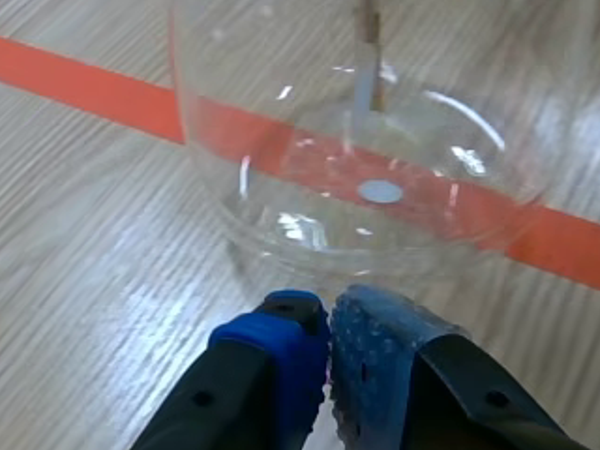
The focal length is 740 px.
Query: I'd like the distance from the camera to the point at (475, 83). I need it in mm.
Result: approximately 233 mm
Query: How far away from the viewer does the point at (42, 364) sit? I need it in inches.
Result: approximately 7 in
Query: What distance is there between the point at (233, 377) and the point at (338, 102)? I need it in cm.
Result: approximately 15 cm
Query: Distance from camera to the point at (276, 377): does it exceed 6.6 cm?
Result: yes
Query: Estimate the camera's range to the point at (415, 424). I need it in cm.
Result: approximately 10 cm
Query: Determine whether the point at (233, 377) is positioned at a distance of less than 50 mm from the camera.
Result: no
